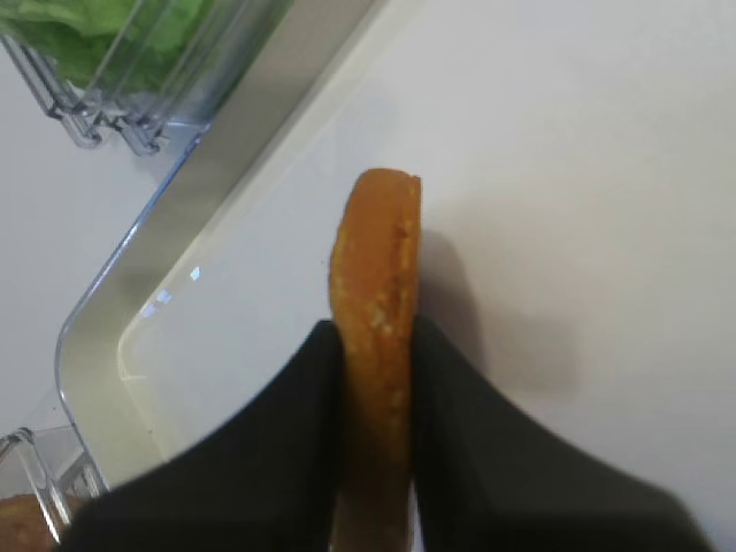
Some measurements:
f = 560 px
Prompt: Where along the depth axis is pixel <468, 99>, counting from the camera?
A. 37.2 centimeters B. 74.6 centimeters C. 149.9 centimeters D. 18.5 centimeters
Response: D

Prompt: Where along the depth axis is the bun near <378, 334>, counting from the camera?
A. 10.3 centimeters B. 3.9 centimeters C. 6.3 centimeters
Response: A

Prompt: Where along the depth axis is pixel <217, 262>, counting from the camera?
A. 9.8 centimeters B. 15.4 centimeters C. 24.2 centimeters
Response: C

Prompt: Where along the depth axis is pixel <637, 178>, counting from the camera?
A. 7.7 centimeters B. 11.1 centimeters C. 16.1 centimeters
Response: C

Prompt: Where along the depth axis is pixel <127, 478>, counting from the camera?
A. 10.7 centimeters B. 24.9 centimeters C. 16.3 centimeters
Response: B

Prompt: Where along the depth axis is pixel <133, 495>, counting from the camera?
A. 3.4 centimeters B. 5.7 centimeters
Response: B

